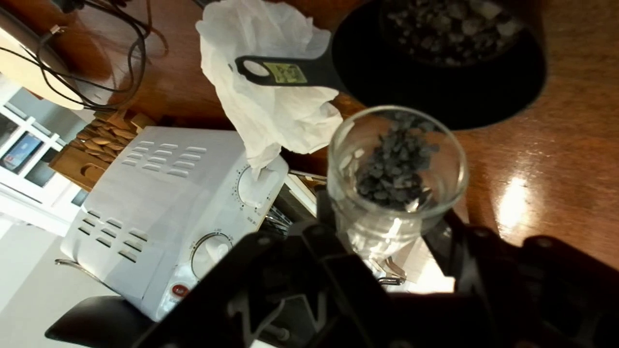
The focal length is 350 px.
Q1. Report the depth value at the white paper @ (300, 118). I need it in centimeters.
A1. About 24.9 centimeters from the camera.

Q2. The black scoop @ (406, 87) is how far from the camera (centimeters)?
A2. Approximately 18.8 centimeters.

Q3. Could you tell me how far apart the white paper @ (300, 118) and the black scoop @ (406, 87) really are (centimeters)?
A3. Roughly 8.4 centimeters.

